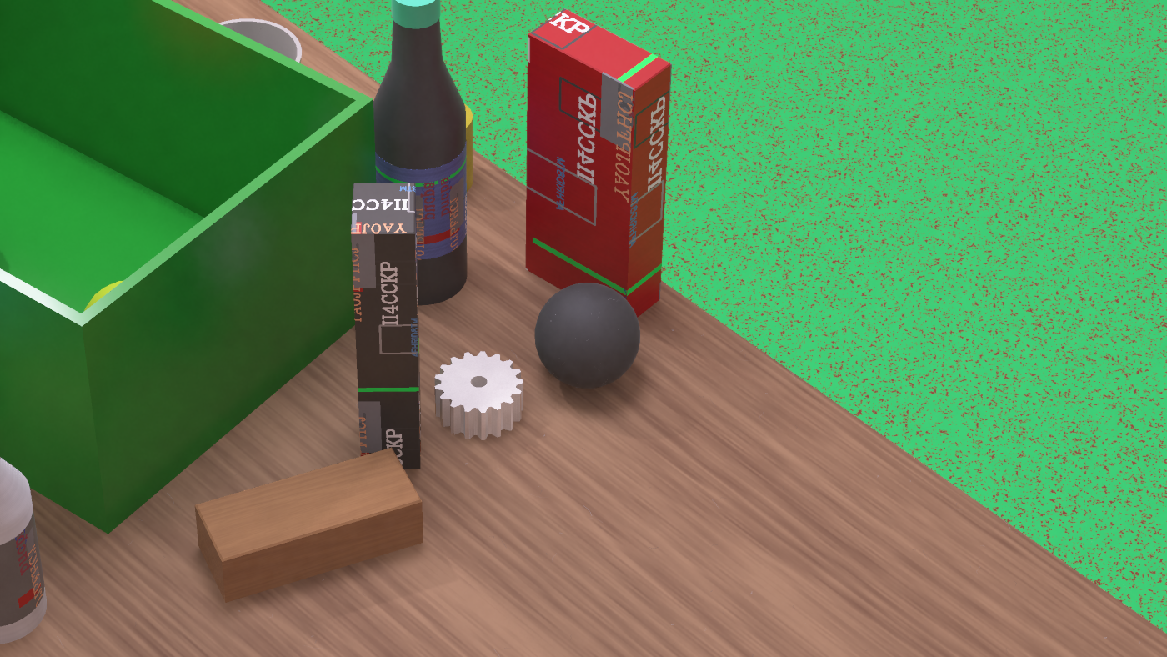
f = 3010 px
> Range to the ball at x=587, y=335? Measure in meters.
Maybe 1.87 m.
> What's the distance from my viewpoint to the box at x=387, y=319? Measure in meters.
Estimated at 1.77 m.
> Along the viewing direction, how far away is the block at x=308, y=524? Measure in meters.
Its depth is about 1.77 m.
> Compare the depth of the spot at pixel x=774, y=348 and the spot at pixel x=72, y=149; which is closer to the camera?
Looks like the spot at pixel x=72, y=149.
> how far apart the spot at pixel x=256, y=590 and the gear at x=478, y=395
Measure in meters.
My estimate is 0.20 m.
> What is the true 3D distance from the block at x=308, y=524 to the spot at pixel x=863, y=598? Measure in meters.
~0.33 m
> camera to the gear at x=478, y=395 distance pls
Measure in meters.
It's 1.87 m away.
> Tell me the distance from the viewpoint to the spot at pixel x=114, y=273. Measure in meters.
It's 1.98 m away.
